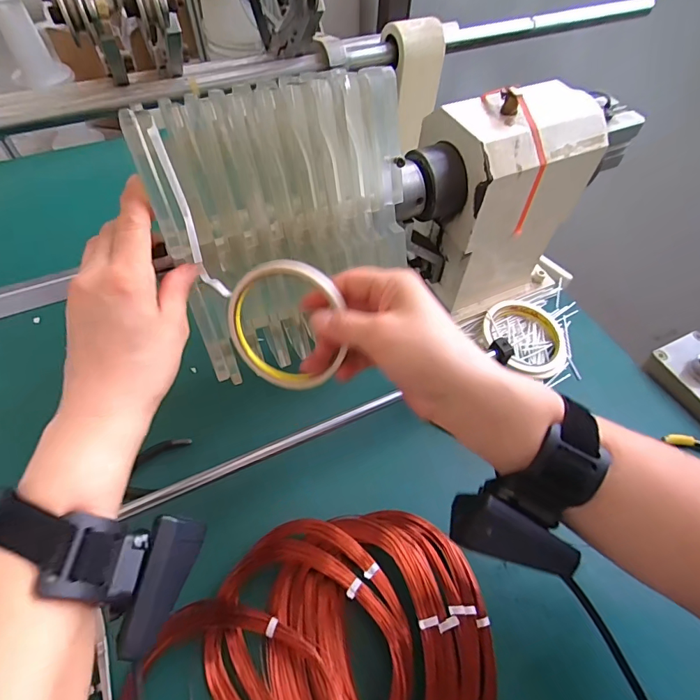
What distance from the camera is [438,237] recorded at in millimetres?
456

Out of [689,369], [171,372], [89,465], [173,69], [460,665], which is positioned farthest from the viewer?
[689,369]

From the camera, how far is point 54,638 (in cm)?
18.5

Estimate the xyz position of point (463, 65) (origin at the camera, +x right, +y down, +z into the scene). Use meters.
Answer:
(0.276, -0.692, 1.047)

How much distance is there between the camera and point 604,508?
0.233 metres

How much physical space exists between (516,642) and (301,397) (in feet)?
0.969

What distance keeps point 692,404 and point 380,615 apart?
0.395 meters

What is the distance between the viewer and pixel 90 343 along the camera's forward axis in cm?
23.3

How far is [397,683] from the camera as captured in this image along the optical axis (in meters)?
0.289

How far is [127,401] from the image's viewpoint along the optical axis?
233mm

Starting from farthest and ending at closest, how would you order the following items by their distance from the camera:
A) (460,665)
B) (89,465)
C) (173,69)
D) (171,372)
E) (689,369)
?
(689,369)
(173,69)
(460,665)
(171,372)
(89,465)

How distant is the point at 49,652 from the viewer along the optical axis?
18.2cm

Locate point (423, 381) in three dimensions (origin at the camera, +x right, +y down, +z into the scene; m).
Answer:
(0.040, 0.017, 0.232)

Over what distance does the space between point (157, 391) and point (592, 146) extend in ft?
1.293

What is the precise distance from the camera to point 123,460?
22.9 centimetres

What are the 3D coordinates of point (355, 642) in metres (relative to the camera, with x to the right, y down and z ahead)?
(0.004, 0.222, 0.326)

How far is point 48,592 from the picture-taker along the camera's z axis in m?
0.188

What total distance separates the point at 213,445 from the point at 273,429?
6.6cm

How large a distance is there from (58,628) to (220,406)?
0.296 meters

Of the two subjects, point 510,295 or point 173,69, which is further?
point 510,295

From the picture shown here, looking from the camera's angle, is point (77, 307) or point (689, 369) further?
point (689, 369)

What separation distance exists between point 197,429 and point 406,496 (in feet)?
0.767

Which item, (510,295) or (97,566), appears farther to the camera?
(510,295)
